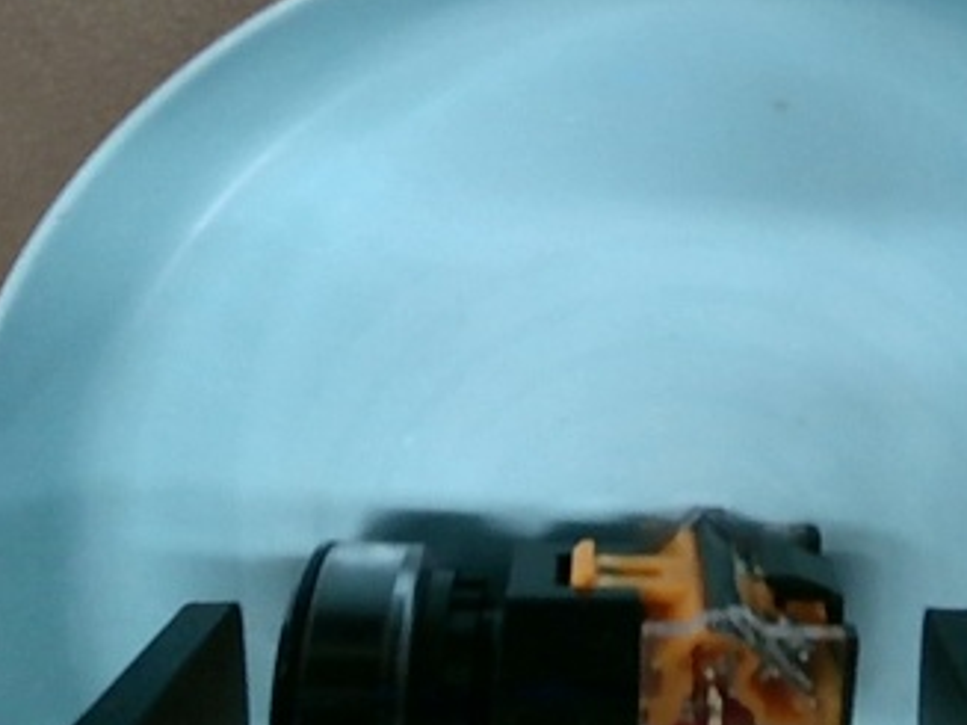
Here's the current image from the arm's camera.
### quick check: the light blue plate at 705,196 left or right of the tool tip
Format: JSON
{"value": "right"}

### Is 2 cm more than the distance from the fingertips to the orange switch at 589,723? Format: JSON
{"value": false}

